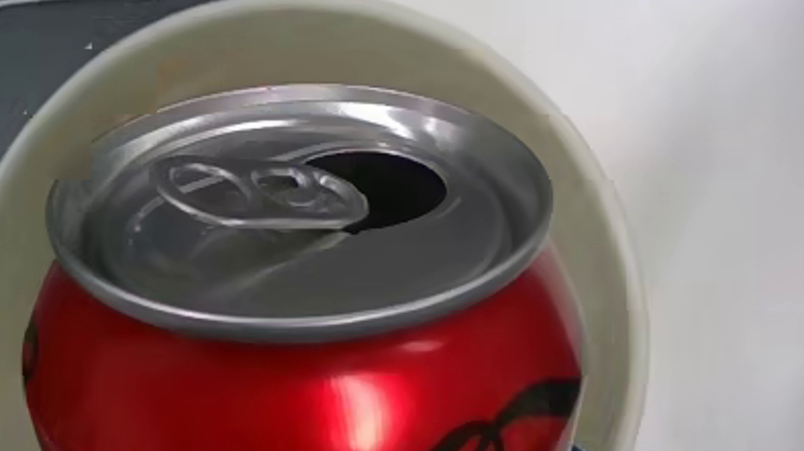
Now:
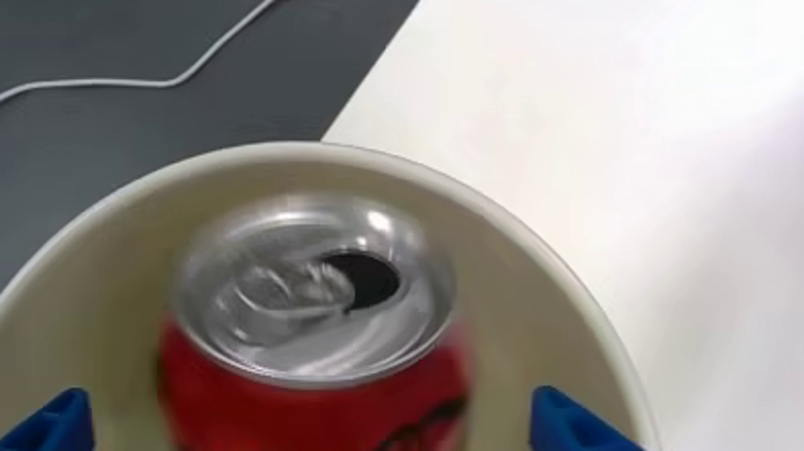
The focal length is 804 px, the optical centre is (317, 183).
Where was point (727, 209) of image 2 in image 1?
[706, 74]
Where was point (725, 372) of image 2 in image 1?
[703, 231]
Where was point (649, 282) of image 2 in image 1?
[631, 148]
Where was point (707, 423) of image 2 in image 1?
[686, 279]
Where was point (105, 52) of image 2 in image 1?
out of view
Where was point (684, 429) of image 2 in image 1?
[664, 286]
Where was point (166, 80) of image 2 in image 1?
out of view
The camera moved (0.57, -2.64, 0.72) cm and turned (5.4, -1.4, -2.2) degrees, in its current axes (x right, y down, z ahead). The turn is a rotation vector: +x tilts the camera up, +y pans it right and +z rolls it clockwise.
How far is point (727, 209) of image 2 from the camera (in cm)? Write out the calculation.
Match in image 1: (706, 74)
Lens distortion: small
Without the rotation = (706, 74) rotated by (-5.4, 1.4, 2.2) degrees = (730, 165)
Parallax in y = 165 - 209 = -44 px
Pixels from centre = 165 - 183 = -18 px
Depth = (focal length * move down - pixels from centre * move ahead) / parallax = (804 * (-2.64) - (-18) * 0.72) / (-44) = (-2122.56 - (-12.96)) / (-44) = -2109.6 / (-44) = 47.9 cm
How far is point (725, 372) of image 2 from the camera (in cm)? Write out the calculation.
Match in image 1: (703, 231)
Lens distortion: small
Without the rotation = (703, 231) rotated by (-5.4, 1.4, 2.2) degrees = (728, 324)
Parallax in y = 324 - 372 = -48 px
Pixels from centre = 324 - 183 = 141 px
Depth = (focal length * move down - pixels from centre * move ahead) / parallax = (804 * (-2.64) - 141 * 0.72) / (-48) = (-2122.56 - 101.52) / (-48) = -2224.08 / (-48) = 46.3 cm
